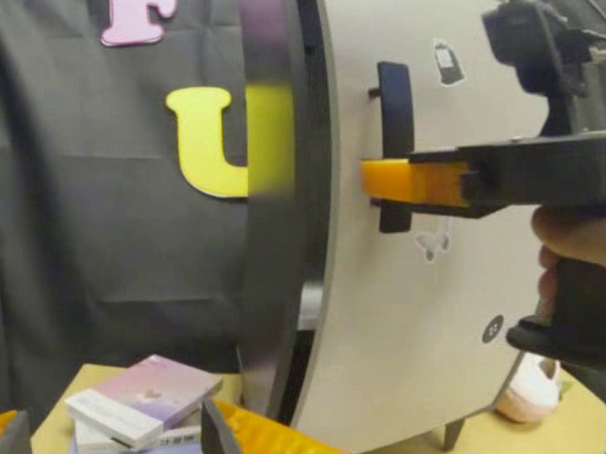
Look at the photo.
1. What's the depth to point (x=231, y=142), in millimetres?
Roughly 997 mm.
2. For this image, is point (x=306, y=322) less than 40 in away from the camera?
Yes
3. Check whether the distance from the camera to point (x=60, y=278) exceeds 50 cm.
Yes
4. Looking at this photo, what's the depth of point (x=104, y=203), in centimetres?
Estimated at 87.8 cm.
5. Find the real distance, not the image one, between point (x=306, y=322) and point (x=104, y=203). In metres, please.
0.664 m
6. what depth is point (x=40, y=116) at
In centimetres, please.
81.6 cm, roughly.
